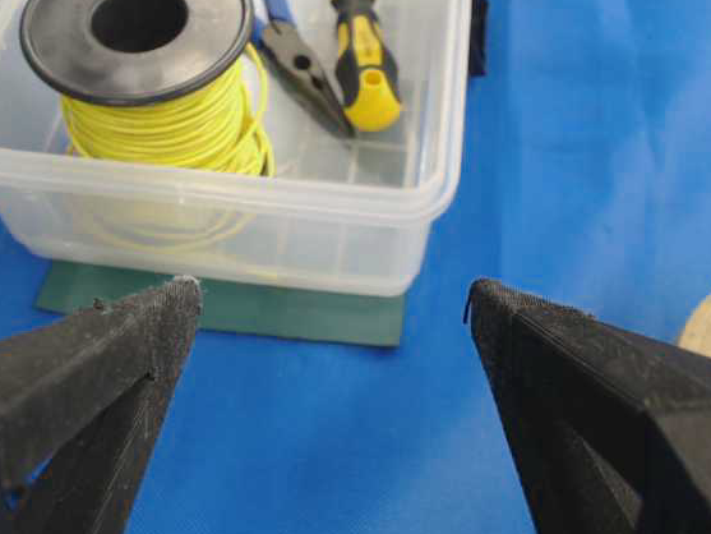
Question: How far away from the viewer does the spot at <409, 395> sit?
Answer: 31.0 centimeters

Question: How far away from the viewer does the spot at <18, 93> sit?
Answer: 31.7 centimeters

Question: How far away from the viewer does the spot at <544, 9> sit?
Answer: 42.5 centimeters

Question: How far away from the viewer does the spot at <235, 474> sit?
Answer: 29.1 centimeters

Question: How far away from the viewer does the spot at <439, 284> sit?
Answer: 33.6 centimeters

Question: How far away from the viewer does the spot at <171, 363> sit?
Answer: 15.0 centimeters

